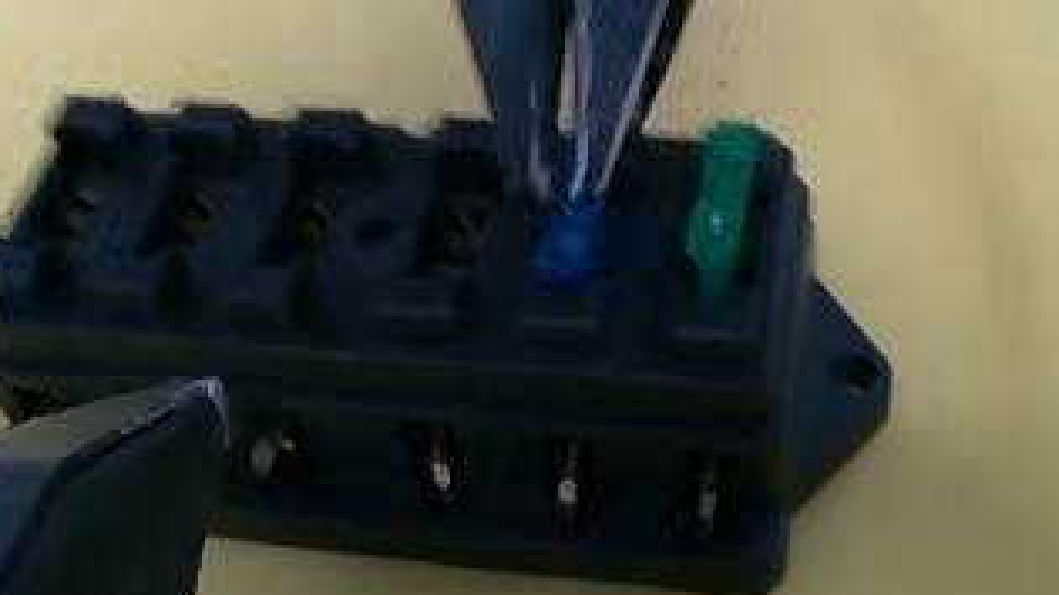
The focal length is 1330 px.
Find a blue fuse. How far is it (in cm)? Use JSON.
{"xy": [566, 247], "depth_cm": 13.2}
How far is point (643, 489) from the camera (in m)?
0.140
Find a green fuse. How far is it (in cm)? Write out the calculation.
Location: (724, 200)
Edges: (706, 293), (734, 124)
Span in pixels = √((734 − 706)² + (293 − 124)²) = 171 px
Real span ≈ 1.7 cm
Distance from the camera = focal length × real span ÷ span in pixels = 1330 × 1.7 ÷ 171 = 13.2 cm
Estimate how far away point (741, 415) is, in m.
0.128
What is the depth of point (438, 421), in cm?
13.7
